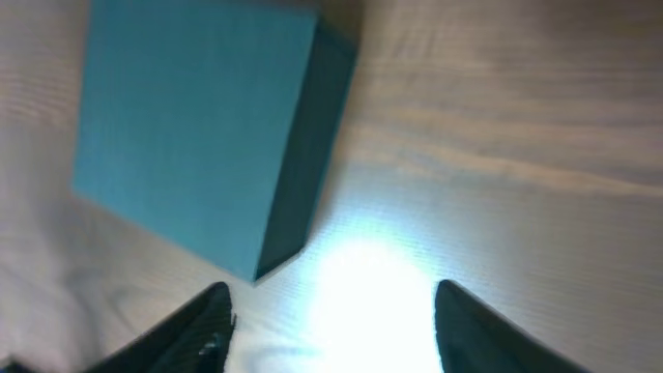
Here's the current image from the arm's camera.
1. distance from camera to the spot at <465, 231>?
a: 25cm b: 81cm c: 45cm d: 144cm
a
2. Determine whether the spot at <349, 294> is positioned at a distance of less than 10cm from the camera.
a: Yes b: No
b
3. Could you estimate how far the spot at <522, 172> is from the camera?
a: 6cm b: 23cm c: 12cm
b
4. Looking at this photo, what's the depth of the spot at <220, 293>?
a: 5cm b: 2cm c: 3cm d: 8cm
d
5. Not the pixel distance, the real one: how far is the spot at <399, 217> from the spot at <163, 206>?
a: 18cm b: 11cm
a
